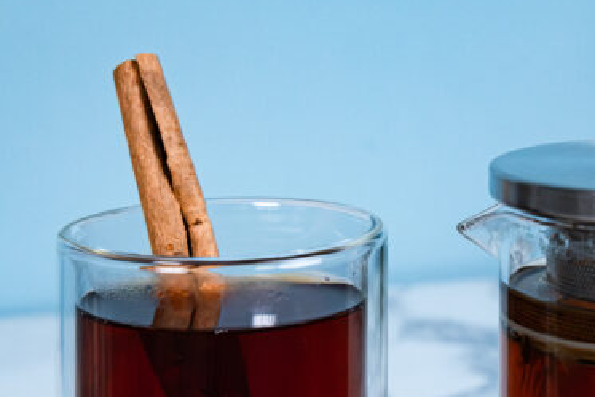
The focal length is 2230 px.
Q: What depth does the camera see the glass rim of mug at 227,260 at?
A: 53.3 centimetres from the camera.
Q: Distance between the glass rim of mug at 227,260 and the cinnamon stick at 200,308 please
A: roughly 1.5 centimetres
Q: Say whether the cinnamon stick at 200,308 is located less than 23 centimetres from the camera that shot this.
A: nope
